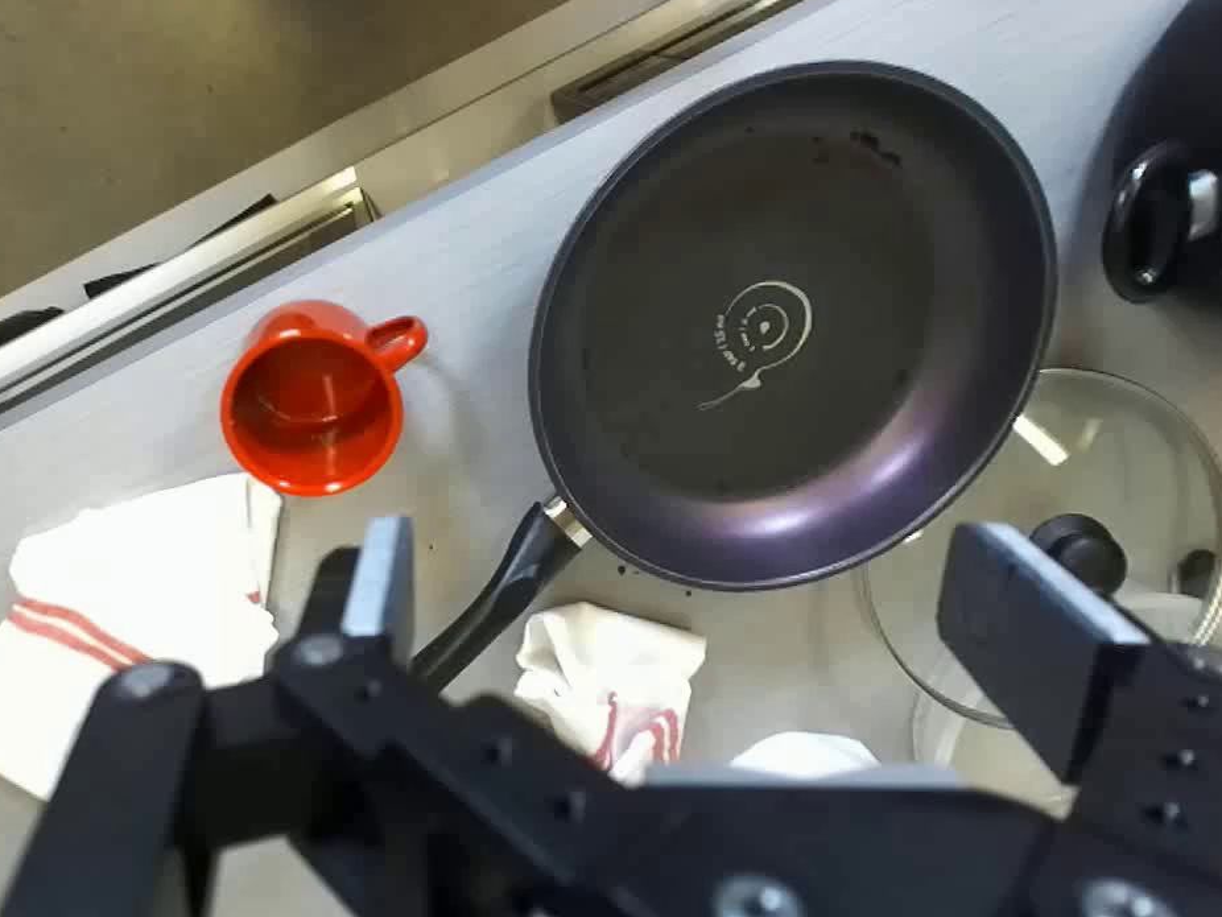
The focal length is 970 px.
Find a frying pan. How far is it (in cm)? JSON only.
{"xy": [767, 232], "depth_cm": 58.3}
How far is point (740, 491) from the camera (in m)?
0.646
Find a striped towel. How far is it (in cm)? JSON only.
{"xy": [133, 562], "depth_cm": 59.4}
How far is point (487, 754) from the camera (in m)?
0.090
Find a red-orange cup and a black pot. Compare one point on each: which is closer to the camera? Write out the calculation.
Red-orange cup: at (313, 412), depth ≈ 58.2 cm
Black pot: at (1189, 86), depth ≈ 52.9 cm
Compare the depths: 52.9 < 58.2
Answer: black pot
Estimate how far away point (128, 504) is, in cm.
59.0
